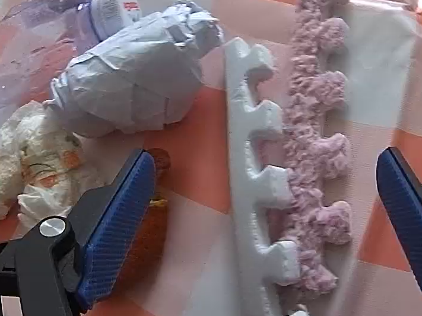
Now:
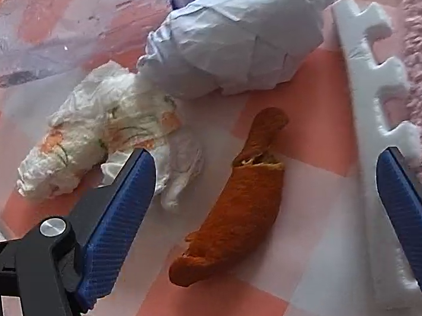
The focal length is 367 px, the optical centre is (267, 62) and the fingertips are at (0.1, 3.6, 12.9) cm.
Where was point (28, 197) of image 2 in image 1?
out of view
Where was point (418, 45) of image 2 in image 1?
[300, 85]
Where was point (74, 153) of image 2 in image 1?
[1, 184]
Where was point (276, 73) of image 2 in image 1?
[160, 117]
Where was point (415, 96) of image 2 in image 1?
[292, 138]
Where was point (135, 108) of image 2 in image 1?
[41, 147]
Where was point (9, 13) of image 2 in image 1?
out of view
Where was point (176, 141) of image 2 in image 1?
[77, 177]
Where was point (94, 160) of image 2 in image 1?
[17, 191]
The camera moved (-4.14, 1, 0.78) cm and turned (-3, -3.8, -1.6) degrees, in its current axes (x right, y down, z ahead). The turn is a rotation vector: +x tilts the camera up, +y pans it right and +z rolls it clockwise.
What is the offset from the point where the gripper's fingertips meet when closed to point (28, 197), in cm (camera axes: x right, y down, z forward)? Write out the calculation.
In image 1: out of view, so can't triangulate
Depth ≈ 14.6 cm
Right of the camera ≈ -12.0 cm
Down from the camera ≈ 6.8 cm
Offset = (right, down, depth) − fingertips = (-12.0, 6.8, 14.6) − (0.1, 3.6, 12.9) = (-12.1, 3.2, 1.7) cm
Between the fingers? no
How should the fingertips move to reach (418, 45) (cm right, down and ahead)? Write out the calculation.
In image 1: (300, 85)
Lens distortion: too large to triangulate
Depth ≈ 15.2 cm
Right of the camera ≈ 6.6 cm
Down from the camera ≈ -0.7 cm
Offset = (right, down, depth) − fingertips = (6.6, -0.7, 15.2) − (0.1, 3.6, 12.9) = (6.5, -4.3, 2.3) cm
Between the fingers? no
